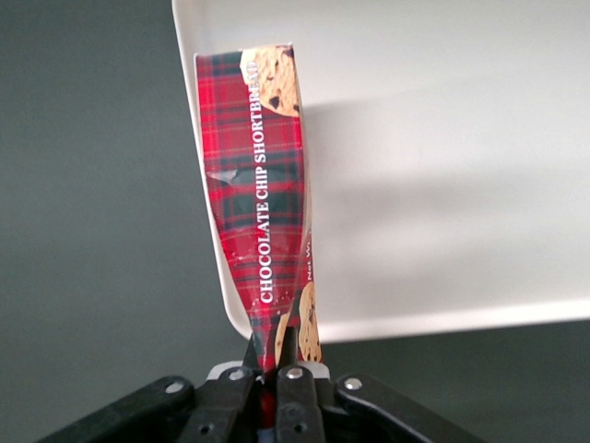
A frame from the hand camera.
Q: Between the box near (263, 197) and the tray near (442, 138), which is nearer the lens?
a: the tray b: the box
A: b
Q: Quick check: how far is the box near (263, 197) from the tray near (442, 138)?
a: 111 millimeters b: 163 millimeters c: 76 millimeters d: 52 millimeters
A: b
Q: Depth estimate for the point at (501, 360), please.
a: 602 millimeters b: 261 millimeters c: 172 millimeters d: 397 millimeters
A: b
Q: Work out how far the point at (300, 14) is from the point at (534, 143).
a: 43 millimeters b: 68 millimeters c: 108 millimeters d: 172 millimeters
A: d
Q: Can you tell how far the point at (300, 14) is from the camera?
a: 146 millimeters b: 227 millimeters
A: b
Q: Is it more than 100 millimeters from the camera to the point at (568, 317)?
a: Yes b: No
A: a
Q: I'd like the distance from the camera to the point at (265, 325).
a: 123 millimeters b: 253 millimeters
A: a
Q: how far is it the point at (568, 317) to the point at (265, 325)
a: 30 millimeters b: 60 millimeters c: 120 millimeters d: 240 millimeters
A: d
